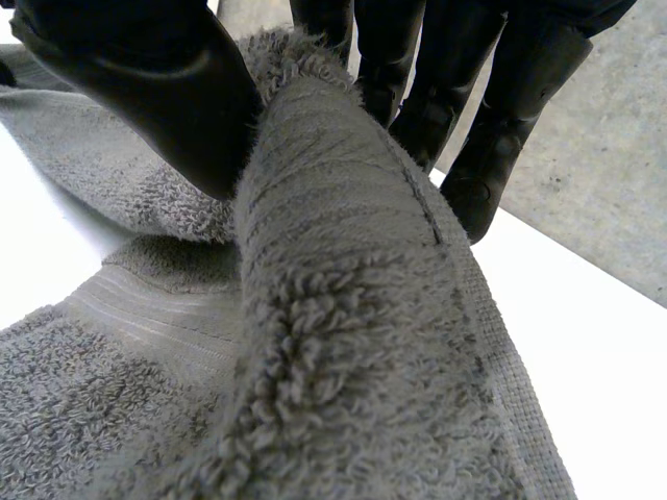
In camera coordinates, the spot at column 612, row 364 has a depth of 381 mm.
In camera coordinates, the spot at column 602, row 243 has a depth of 574 mm.
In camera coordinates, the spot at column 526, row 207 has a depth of 624 mm.
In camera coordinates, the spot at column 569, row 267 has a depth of 545 mm.
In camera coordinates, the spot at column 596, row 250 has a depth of 581 mm.
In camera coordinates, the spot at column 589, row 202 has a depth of 572 mm.
